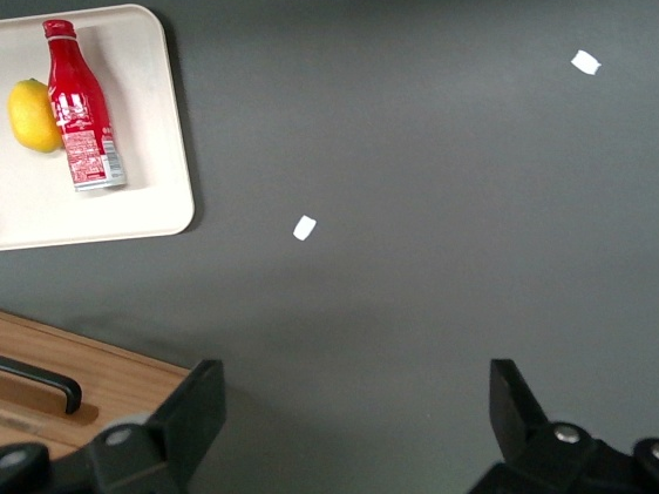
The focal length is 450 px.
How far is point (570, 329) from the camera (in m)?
0.563
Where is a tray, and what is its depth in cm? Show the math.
Position in the image: (121, 39)
Edge pixels: (76, 10), (98, 240)
Size in pixels = sqrt((98 - 76)^2 + (240 - 10)^2) = 231 px
Real size ≈ 27.3 cm
Distance = focal length * real size / size in pixels = 450 * 27.3 / 231 = 53.2 cm
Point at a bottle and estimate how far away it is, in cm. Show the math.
Position in the image: (76, 97)
Edge pixels: (55, 19), (101, 186)
Size in pixels = sqrt((101 - 55)^2 + (186 - 19)^2) = 173 px
Real size ≈ 18.6 cm
Distance = focal length * real size / size in pixels = 450 * 18.6 / 173 = 48.4 cm
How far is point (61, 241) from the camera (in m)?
0.564
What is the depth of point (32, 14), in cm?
52.3
